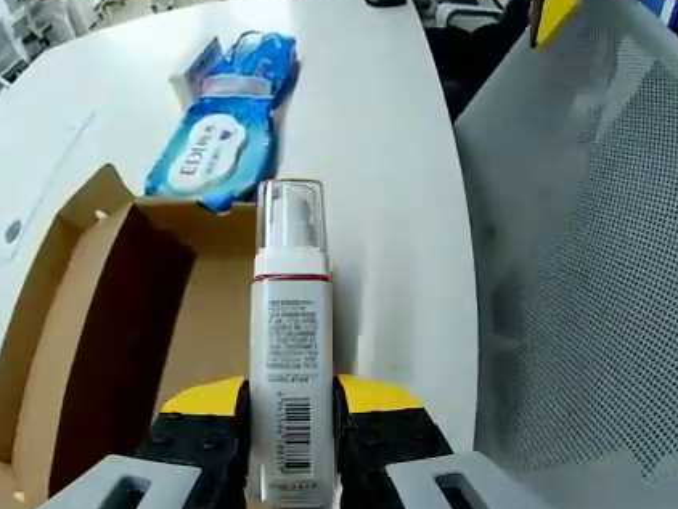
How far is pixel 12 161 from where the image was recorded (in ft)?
1.309

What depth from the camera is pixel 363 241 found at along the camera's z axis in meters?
0.318

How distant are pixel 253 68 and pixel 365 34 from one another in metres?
0.258

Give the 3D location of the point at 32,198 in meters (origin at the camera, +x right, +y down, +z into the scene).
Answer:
(-0.459, -0.077, 0.353)

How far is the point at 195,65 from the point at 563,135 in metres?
0.446

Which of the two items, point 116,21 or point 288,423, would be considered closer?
point 288,423

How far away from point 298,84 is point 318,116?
0.080 metres

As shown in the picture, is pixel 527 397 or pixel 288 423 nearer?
pixel 288 423

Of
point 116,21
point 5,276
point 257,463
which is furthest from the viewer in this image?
point 116,21

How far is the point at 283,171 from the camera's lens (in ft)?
1.176

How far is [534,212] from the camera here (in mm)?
278

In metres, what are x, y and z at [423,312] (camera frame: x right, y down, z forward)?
(0.074, 0.050, 0.287)

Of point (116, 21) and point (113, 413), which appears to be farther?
point (116, 21)

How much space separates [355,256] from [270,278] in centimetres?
20.0

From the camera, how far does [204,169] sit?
0.316 m

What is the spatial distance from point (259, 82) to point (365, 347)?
1.052 ft

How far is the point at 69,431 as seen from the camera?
157 millimetres

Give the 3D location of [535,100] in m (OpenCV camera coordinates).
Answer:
(0.202, -0.146, 0.272)

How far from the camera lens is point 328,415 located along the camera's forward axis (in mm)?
100

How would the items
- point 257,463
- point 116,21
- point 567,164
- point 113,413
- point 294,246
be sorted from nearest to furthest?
point 257,463
point 294,246
point 113,413
point 567,164
point 116,21

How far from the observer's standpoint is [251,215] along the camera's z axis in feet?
0.758

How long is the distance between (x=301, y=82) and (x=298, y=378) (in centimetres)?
43.8

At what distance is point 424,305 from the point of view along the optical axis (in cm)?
28.9
